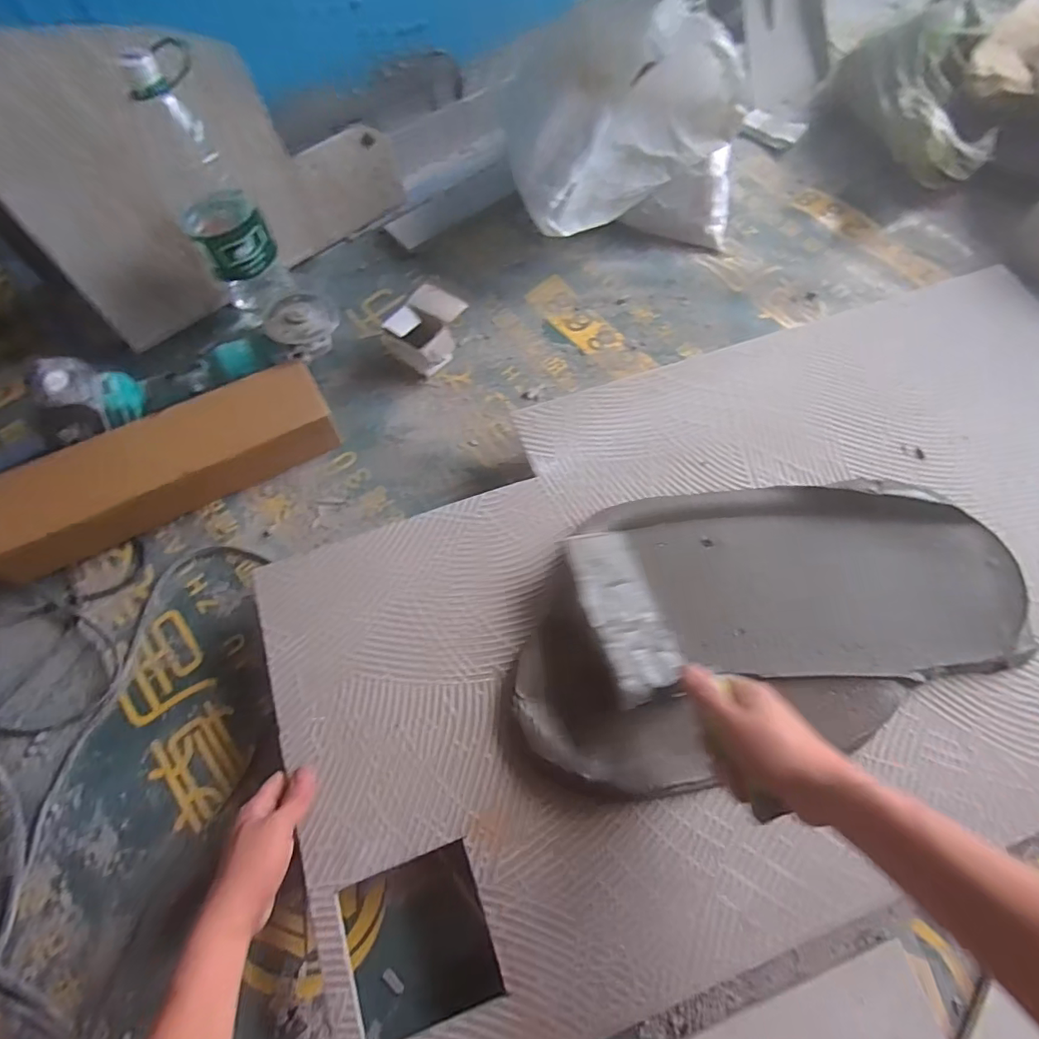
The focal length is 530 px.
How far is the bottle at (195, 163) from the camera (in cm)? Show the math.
Edge pixels: (138, 47), (261, 323)
Actual size ≈ 38.2 cm
Size in the image = √((261 - 138)² + (323 - 47)²) = 302 px
Distance from the camera = focal length × actual size / size in the image = 530 × 38.2 / 302 = 67.0 cm
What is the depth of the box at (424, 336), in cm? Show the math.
Edge pixels: (451, 294), (401, 362)
Actual size ≈ 12.0 cm
Size in the image = √((451 - 401)² + (362 - 294)²) = 84 px
Distance from the camera = focal length × actual size / size in the image = 530 × 12.0 / 84 = 75.7 cm
